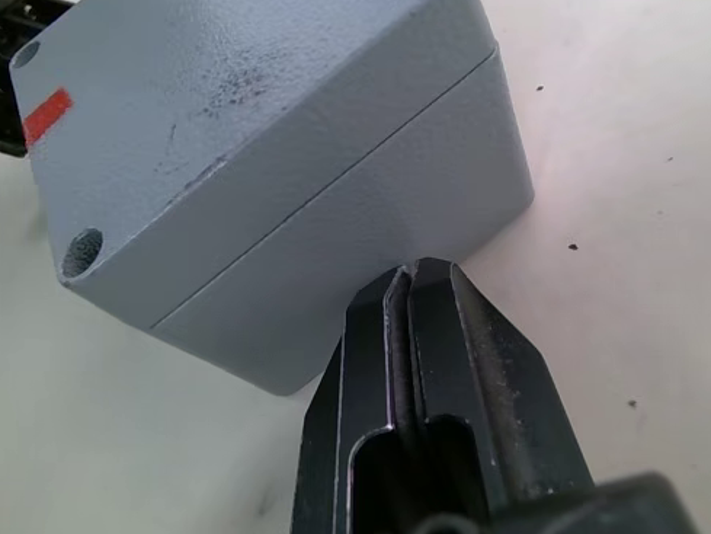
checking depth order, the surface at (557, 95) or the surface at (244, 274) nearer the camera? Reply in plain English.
Between the surface at (557, 95) and the surface at (244, 274), the lens is nearest to the surface at (244, 274).
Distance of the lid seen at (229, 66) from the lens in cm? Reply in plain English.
Seen from the camera, the lid seen at (229, 66) lies at a depth of 8.2 cm.
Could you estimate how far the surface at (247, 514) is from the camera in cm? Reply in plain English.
Relative to the camera, the surface at (247, 514) sits at a depth of 11.2 cm.
